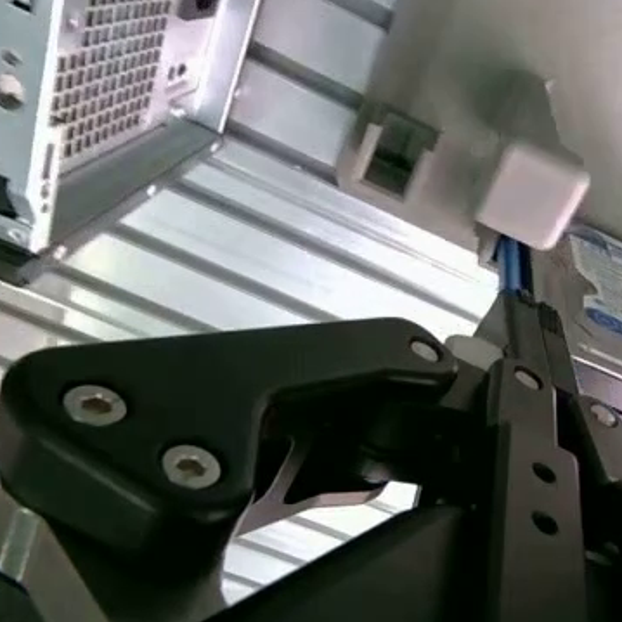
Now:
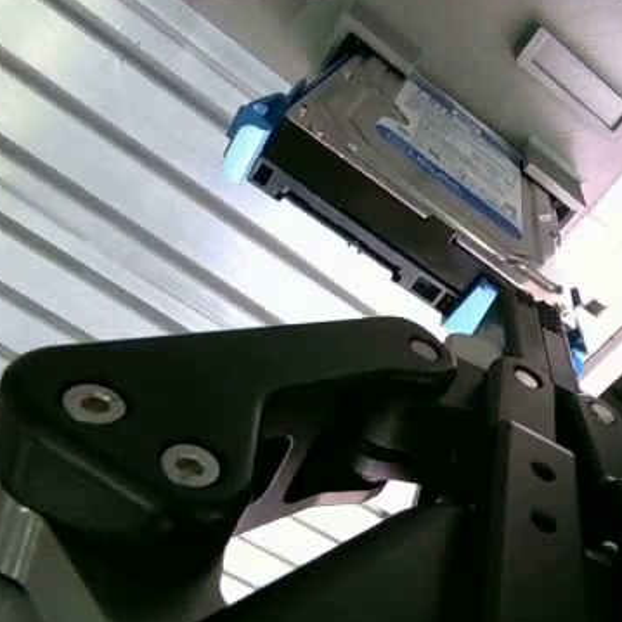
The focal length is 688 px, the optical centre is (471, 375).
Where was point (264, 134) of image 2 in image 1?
hidden
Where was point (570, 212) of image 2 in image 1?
out of view
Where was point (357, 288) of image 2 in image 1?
hidden
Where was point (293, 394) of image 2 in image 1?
on the gripper
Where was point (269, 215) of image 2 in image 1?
hidden
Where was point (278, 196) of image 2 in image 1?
hidden
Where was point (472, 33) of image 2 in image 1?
[609, 175]
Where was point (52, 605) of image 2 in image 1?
on the gripper
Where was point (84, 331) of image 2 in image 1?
hidden
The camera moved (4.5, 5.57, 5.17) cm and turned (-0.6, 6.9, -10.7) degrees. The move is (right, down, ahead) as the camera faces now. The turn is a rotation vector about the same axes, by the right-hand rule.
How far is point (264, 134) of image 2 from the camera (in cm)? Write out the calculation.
Same point in image 1: hidden, so can't triangulate
Depth by eye ≈ 17.0 cm
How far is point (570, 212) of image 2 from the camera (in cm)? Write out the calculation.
Same point in image 1: out of view, so can't triangulate
Depth by eye ≈ 29.9 cm
